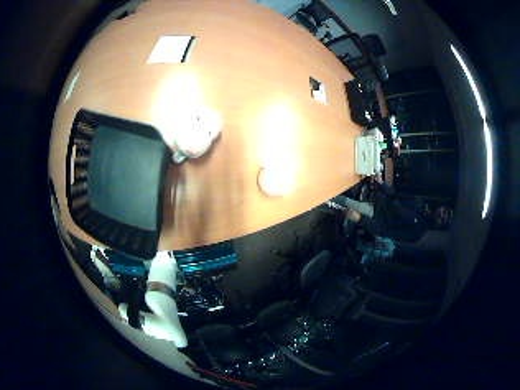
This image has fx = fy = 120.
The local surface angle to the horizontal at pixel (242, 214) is 0°.
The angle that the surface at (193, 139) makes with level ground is 13°.
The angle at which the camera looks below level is 59°.
